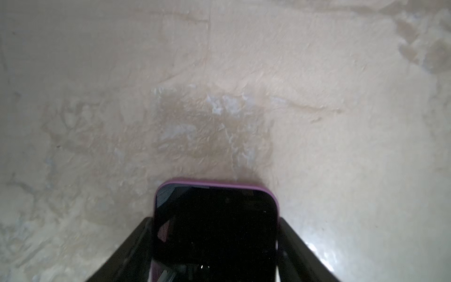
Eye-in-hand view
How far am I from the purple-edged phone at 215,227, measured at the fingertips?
approx 6 millimeters

